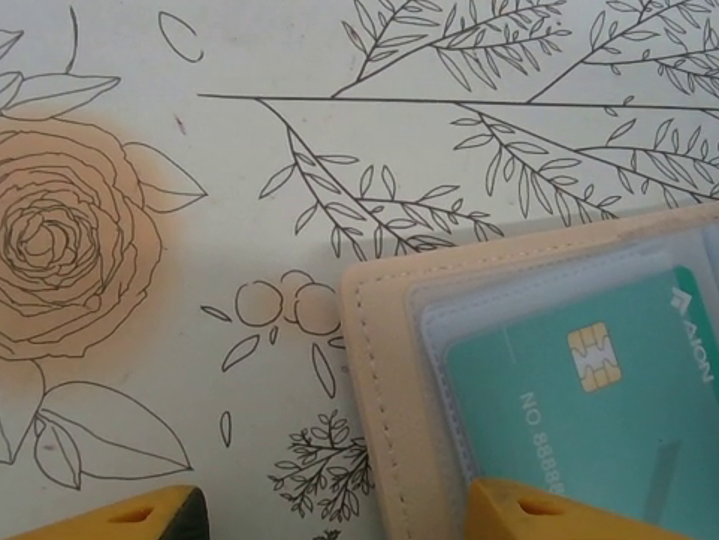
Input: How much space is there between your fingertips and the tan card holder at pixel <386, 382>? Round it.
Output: 1 in
